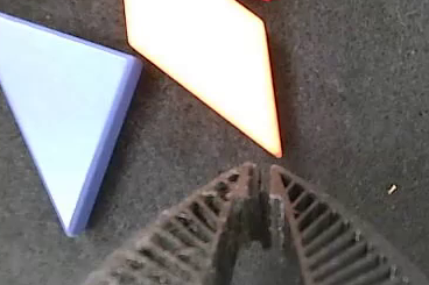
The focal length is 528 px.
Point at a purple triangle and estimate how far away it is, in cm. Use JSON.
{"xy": [60, 97], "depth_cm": 13.2}
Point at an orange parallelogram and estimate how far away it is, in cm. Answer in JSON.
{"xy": [203, 35], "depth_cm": 13.1}
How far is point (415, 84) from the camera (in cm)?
13.6
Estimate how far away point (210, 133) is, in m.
0.14
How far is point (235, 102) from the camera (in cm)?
13.0
